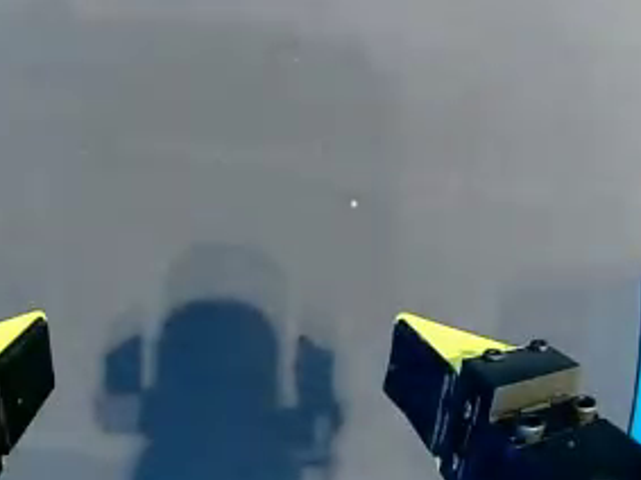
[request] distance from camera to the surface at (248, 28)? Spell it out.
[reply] twenty-eight centimetres
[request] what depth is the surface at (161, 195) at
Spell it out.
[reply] twenty-six centimetres
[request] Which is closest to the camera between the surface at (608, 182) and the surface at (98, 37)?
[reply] the surface at (98, 37)
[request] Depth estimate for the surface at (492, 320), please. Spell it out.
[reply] twenty-nine centimetres
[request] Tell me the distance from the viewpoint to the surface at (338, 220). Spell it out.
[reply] twenty-eight centimetres
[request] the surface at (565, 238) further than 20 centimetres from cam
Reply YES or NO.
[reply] YES
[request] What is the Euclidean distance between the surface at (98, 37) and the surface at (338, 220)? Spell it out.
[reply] nineteen centimetres
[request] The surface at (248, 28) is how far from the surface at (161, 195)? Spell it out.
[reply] twelve centimetres
